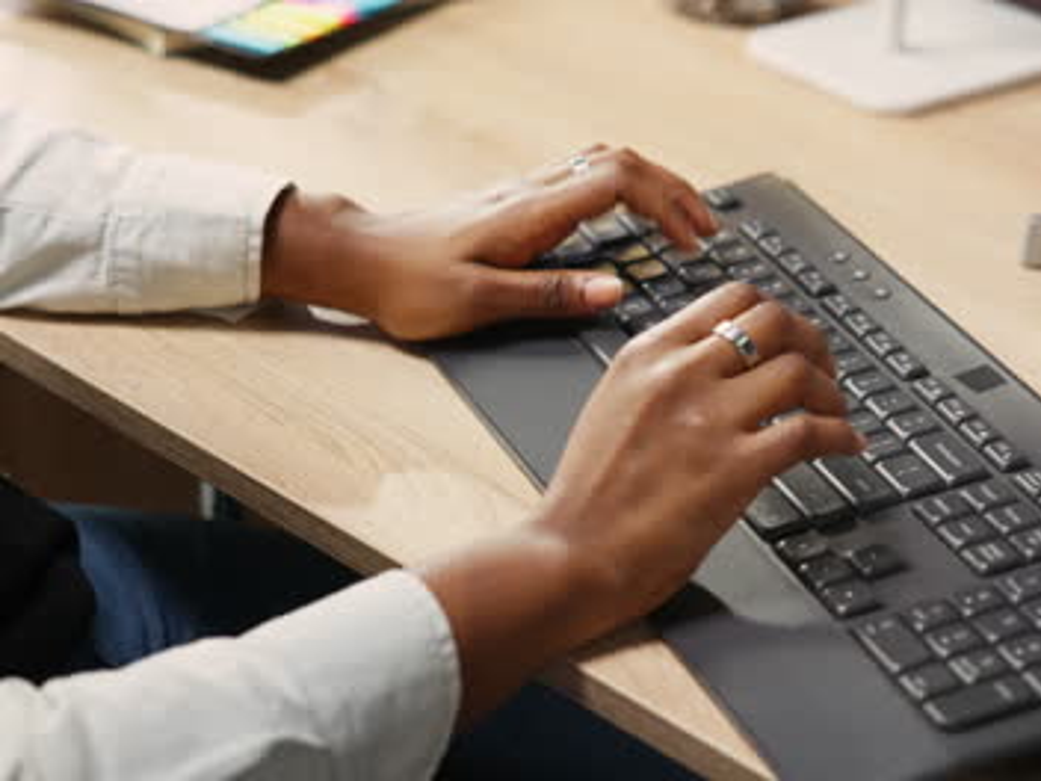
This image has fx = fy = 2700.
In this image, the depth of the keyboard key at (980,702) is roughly 831 mm.
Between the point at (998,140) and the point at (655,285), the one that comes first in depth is the point at (655,285).
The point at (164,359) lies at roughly 999 mm from the camera.
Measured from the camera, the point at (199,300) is 1021 mm away.
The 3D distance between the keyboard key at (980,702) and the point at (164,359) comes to 347 mm.
